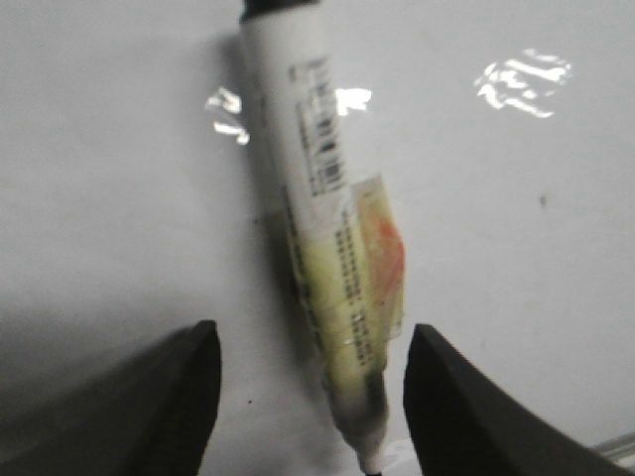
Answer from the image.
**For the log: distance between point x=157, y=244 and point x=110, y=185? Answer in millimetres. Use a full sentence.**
The actual distance between point x=157, y=244 and point x=110, y=185 is close to 17 millimetres.

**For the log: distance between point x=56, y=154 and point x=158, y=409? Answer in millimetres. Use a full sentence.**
The actual distance between point x=56, y=154 and point x=158, y=409 is close to 60 millimetres.

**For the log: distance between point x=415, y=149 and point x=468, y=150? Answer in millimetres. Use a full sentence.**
The actual distance between point x=415, y=149 and point x=468, y=150 is close to 15 millimetres.

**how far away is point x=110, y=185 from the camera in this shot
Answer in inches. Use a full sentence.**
Looking through the camera, point x=110, y=185 is about 4.3 inches away.

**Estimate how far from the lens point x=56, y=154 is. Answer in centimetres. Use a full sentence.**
Measured from the camera, point x=56, y=154 is 10.5 centimetres away.

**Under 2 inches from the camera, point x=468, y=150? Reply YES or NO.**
NO

